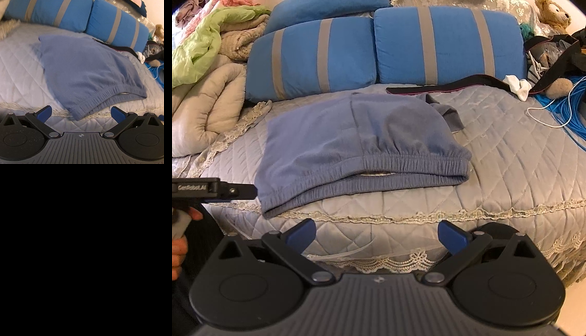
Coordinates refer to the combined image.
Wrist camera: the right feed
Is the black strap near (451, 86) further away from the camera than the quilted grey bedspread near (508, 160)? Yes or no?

yes

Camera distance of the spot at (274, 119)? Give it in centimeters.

roughly 40.6 cm

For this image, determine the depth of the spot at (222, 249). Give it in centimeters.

roughly 5.9 cm

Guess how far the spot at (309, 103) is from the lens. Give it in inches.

roughly 24.5 in

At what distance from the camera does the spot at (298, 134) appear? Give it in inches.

roughly 13.9 in

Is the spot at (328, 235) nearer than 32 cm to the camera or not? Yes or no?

yes

